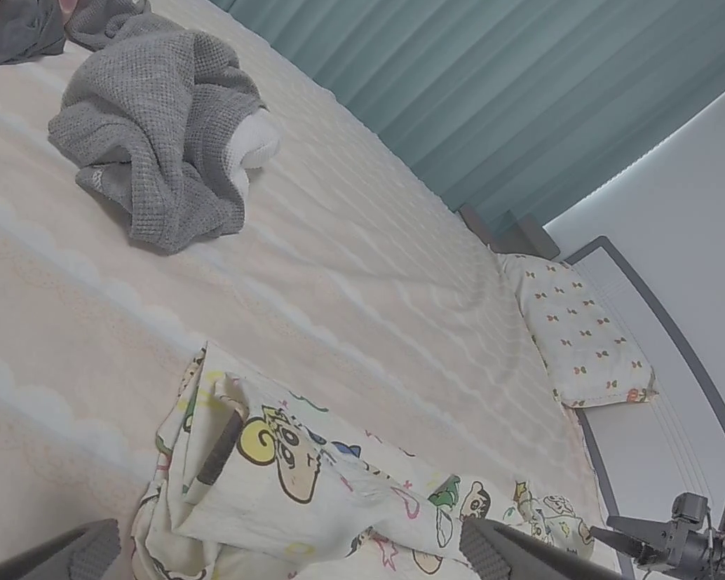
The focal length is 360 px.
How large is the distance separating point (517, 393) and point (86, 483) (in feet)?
2.240

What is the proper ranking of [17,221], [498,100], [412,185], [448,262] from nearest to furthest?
1. [17,221]
2. [448,262]
3. [412,185]
4. [498,100]

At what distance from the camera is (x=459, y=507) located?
11.14 inches

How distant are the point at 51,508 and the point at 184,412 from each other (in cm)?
7.5

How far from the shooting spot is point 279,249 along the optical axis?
0.318 metres

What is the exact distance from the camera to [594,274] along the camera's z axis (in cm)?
144.7

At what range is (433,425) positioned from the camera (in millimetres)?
341

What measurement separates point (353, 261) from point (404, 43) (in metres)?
1.259

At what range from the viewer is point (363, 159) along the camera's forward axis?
816 mm

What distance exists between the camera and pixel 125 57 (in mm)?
182

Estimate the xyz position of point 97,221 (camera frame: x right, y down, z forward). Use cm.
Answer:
(-15.8, -4.7, 18.4)

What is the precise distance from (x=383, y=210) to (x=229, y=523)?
1.981 feet

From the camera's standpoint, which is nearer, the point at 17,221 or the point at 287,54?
the point at 17,221

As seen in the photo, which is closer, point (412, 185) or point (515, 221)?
point (412, 185)

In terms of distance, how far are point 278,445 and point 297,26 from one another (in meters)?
1.505

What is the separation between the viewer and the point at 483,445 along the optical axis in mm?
407

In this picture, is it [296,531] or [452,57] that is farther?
[452,57]

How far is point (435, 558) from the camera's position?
8.22 inches

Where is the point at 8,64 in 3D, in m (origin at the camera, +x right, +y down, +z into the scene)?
(-0.282, -0.211, 0.194)

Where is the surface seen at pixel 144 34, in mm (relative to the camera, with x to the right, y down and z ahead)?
(-201, -267, 287)

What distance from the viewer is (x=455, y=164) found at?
1.614 metres

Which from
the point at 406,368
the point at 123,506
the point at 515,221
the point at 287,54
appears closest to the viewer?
the point at 123,506

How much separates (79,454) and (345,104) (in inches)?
60.34
